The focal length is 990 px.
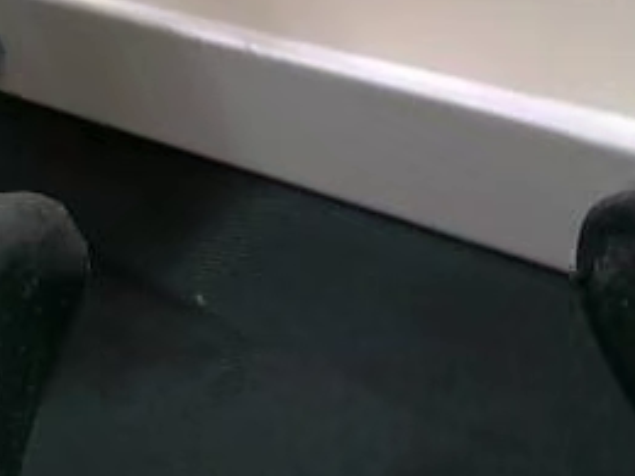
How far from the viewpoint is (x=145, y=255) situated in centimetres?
20.6

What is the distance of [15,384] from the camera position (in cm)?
8.2

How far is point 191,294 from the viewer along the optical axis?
0.198 meters

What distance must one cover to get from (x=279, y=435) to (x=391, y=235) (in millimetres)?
51

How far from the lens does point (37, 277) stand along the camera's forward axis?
86 millimetres

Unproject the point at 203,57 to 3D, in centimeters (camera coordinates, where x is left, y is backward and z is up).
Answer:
(2.3, -19.7, 3.7)

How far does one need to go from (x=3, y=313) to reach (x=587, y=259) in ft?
0.196

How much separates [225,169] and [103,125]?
0.118 feet

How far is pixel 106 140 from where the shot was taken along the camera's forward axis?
0.766ft

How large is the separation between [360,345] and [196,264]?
1.53 inches

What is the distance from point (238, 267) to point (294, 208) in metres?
0.019

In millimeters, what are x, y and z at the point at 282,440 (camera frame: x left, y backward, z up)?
(6, -175, -35)

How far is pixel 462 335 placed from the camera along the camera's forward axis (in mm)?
189

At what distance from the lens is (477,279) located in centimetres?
19.6

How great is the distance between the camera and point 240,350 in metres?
0.189

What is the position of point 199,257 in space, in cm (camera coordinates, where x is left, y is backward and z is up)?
(2.5, -20.5, -0.4)

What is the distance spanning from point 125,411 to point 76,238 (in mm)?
86

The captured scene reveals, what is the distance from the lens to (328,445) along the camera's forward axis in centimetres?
17.5
